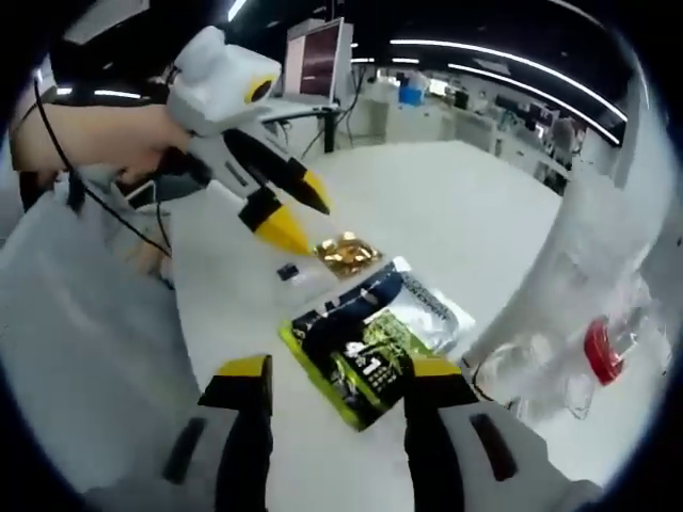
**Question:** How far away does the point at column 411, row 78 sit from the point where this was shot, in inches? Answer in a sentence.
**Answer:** From where the picture was taken, the point at column 411, row 78 is about 110.8in away.

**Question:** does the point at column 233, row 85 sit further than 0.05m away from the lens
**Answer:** Yes

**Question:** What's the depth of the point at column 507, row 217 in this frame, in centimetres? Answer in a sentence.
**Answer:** The range from the camera to the point at column 507, row 217 is 37.2cm.

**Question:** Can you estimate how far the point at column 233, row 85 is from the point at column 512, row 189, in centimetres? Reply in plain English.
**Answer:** Straight-line distance, the point at column 512, row 189 to the point at column 233, row 85: 71.0cm.

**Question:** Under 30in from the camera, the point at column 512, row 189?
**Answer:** Yes

